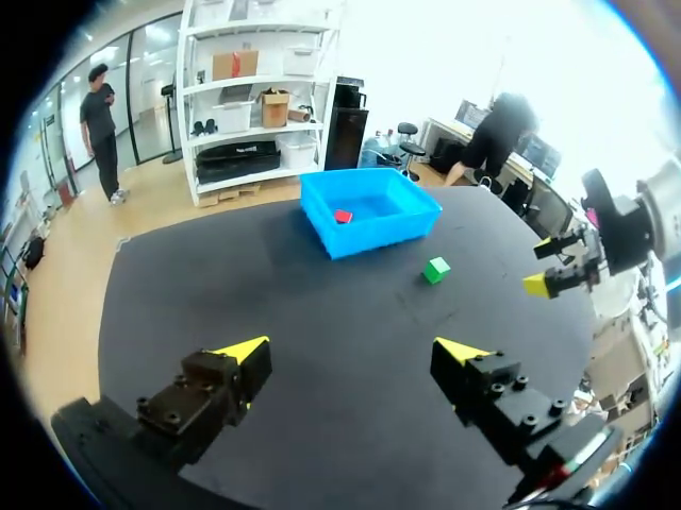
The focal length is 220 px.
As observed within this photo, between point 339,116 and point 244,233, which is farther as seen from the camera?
point 339,116

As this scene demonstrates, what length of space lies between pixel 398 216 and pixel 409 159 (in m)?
2.290

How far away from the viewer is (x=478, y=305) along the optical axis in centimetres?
34.0

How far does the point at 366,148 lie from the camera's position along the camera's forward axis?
2.097 m

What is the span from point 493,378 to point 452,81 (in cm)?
322.8

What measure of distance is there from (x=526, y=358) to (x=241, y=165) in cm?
195.2

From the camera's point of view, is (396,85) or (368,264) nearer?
(368,264)

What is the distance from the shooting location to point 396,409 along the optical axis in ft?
0.699

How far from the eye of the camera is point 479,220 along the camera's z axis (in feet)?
1.809

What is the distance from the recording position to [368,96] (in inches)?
72.25

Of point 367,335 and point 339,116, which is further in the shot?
point 339,116

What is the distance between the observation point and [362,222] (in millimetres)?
320

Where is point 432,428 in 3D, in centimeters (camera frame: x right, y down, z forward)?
(9.8, 20.2, 19.8)

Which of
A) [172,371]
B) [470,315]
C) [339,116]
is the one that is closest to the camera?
[172,371]

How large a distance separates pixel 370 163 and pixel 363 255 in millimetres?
2004

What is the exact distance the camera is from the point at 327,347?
0.254m

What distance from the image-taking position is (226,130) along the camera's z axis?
119.6 centimetres

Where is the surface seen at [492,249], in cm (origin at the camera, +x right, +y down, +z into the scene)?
(34.5, -2.6, 46.8)

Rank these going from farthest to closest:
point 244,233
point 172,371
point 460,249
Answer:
point 460,249 > point 244,233 > point 172,371

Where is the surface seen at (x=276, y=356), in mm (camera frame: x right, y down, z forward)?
(-87, 112, 233)

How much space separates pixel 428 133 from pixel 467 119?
582 millimetres

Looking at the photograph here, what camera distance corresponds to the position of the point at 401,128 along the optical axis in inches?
82.01

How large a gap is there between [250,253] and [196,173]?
1686mm
